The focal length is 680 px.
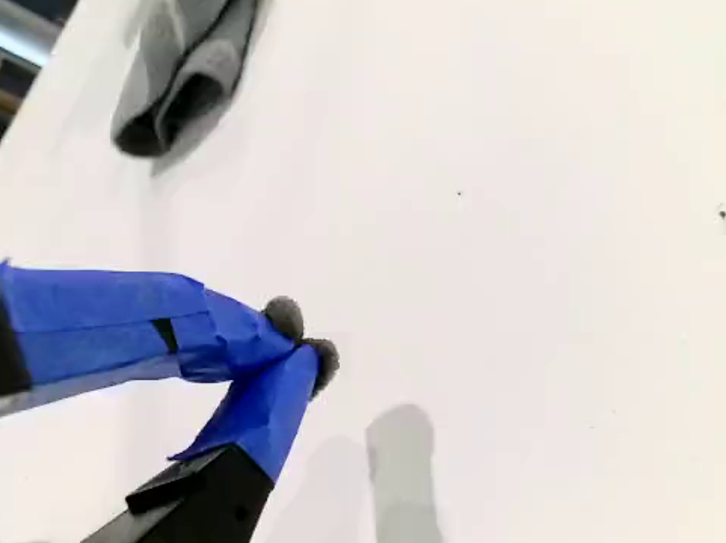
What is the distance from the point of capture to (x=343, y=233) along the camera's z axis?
7.80 inches

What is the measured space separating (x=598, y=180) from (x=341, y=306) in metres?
0.077

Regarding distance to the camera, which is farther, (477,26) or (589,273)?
(477,26)

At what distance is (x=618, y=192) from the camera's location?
5.27 inches

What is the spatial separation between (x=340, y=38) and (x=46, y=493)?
0.731 feet

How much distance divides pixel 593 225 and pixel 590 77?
0.035m

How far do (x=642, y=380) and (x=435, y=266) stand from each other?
0.196ft

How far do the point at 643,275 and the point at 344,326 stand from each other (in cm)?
8.3

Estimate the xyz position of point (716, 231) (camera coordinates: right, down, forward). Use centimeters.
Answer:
(6.0, -0.7, 11.7)

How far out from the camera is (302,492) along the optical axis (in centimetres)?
17.3

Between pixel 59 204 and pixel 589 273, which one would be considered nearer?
pixel 589 273

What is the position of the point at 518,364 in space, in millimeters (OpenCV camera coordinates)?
(31, 19, 138)

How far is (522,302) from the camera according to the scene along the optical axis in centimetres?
14.2

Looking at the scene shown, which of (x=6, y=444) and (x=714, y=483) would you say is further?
(x=6, y=444)

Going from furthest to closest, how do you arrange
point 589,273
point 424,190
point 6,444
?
point 6,444, point 424,190, point 589,273

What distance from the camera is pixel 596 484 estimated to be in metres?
0.118

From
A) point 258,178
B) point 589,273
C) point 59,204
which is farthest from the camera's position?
point 59,204

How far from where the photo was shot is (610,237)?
132 mm

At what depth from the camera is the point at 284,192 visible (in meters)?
0.232

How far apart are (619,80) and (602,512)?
3.36 inches

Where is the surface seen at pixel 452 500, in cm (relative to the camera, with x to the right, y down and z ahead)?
(1.8, 4.7, 13.9)

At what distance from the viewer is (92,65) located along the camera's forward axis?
524 millimetres

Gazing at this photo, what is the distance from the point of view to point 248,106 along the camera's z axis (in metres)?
0.278
